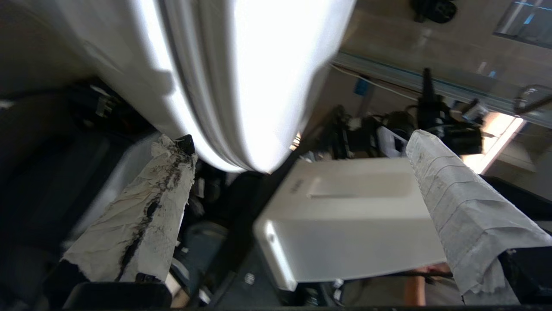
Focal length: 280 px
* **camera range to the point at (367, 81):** 111.4 cm
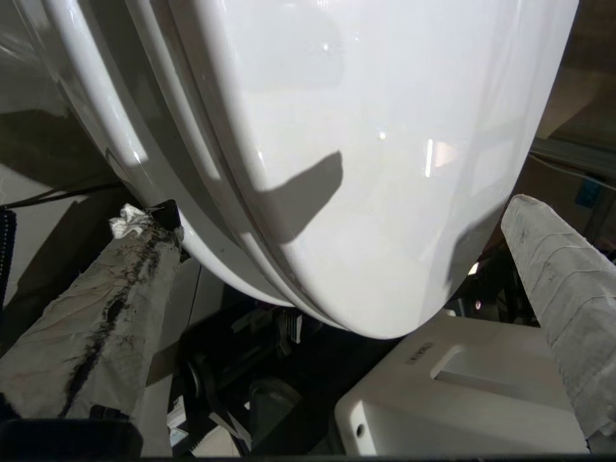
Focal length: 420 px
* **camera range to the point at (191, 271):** 44.0 cm
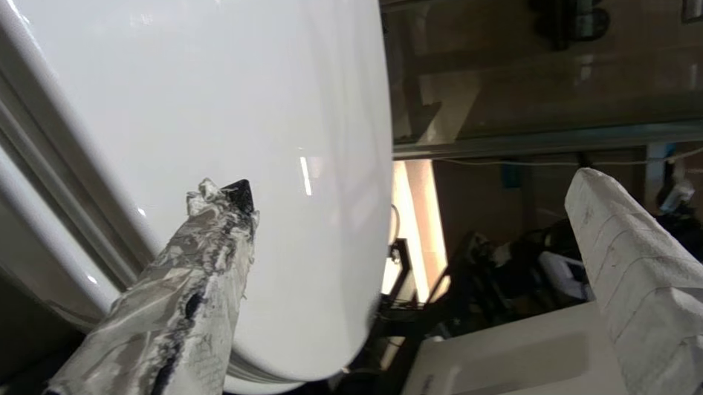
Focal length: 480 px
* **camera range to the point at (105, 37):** 18.5 cm
